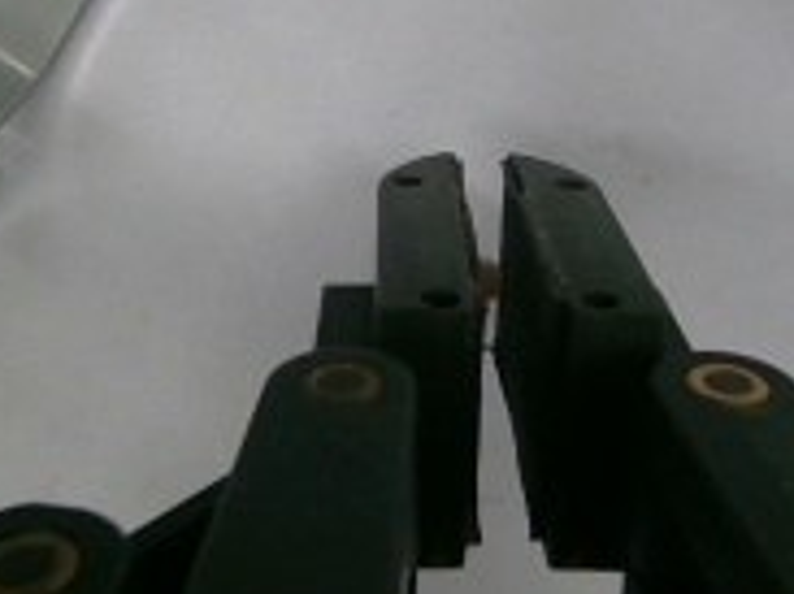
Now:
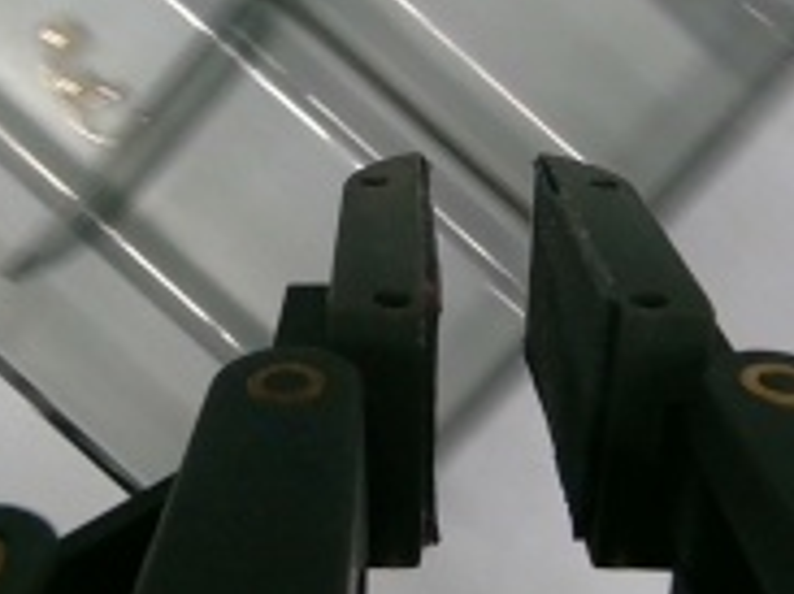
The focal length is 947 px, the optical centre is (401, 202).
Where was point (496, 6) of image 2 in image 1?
out of view
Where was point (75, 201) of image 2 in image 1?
out of view
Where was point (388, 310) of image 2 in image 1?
on the gripper
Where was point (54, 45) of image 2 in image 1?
out of view
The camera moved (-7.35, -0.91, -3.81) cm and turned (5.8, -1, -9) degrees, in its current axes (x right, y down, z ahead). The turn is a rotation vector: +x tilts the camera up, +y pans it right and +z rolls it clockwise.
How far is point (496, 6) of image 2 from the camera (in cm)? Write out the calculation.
Match in image 1: out of view, so can't triangulate
Depth ≈ 15.7 cm
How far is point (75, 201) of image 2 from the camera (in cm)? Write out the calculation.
Match in image 1: out of view, so can't triangulate
Depth ≈ 16.4 cm
